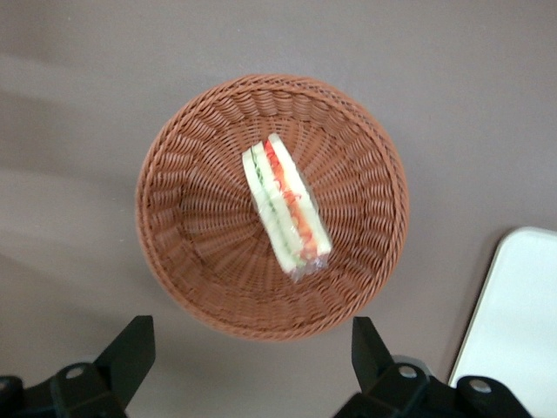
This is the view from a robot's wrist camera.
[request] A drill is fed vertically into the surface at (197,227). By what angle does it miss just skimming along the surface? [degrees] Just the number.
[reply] 85
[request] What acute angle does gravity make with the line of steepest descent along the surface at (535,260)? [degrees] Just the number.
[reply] 89
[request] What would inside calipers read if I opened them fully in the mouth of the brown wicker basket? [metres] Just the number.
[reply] 0.273
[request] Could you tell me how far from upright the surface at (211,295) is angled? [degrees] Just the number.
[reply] 32
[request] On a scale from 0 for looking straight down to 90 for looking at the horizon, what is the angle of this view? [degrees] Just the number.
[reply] 11
